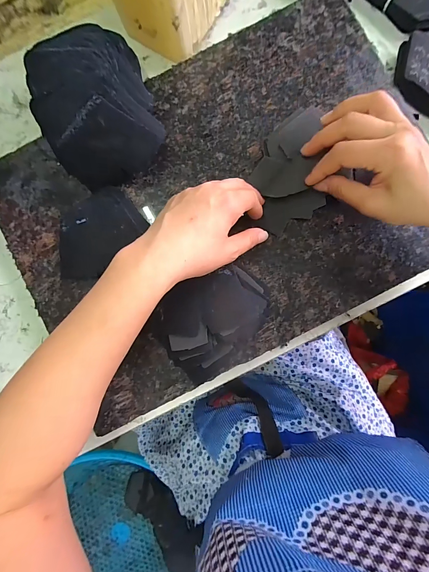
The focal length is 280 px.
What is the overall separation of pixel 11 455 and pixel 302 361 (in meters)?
0.368

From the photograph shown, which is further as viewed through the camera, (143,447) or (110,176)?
(143,447)

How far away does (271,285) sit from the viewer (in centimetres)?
32.1

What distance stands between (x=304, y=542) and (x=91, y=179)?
0.384 m

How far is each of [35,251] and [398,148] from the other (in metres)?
0.388

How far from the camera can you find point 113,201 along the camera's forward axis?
31.8 cm

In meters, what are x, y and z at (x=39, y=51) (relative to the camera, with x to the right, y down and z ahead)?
(-0.161, -0.216, 0.256)

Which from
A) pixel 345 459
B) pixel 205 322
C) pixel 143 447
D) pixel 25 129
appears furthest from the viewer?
pixel 143 447

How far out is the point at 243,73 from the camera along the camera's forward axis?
0.335m

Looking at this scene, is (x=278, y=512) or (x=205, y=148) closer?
(x=278, y=512)

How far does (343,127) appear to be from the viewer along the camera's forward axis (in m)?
0.256

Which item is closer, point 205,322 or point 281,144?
point 205,322

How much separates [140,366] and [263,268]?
7.16 inches

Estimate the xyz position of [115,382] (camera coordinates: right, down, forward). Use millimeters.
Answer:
(-115, 112, 322)

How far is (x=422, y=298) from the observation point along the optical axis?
26.61 inches

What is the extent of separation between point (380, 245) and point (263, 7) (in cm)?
34.5

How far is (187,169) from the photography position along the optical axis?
333 millimetres

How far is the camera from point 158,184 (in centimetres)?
33.3

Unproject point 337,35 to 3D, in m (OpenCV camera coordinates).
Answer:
(0.147, -0.301, 0.334)

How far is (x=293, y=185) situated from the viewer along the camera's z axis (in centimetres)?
30.5

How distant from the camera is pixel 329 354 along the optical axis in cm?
42.9

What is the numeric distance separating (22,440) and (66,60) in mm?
316

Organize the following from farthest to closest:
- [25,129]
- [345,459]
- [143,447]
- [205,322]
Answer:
1. [143,447]
2. [25,129]
3. [345,459]
4. [205,322]
